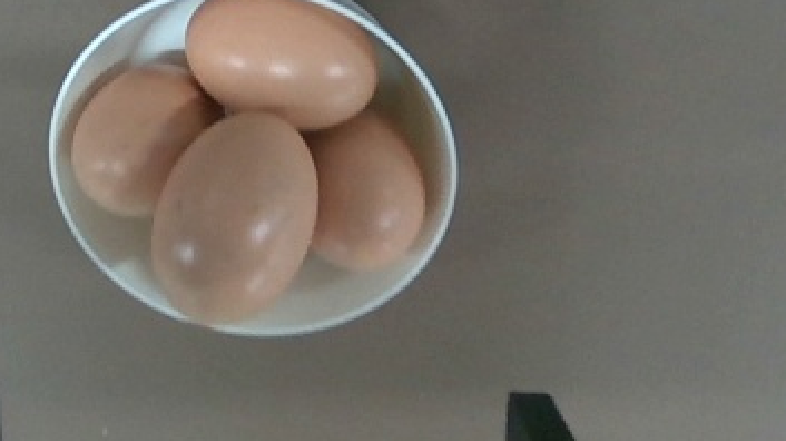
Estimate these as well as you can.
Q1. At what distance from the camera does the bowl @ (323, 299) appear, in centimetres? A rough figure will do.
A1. about 28 cm

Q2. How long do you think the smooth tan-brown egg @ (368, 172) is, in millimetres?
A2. about 48 mm

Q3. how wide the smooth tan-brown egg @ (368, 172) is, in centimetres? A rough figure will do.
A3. about 3 cm

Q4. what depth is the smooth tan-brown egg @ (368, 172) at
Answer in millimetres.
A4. about 252 mm

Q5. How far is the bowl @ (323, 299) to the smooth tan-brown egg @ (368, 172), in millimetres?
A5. about 51 mm

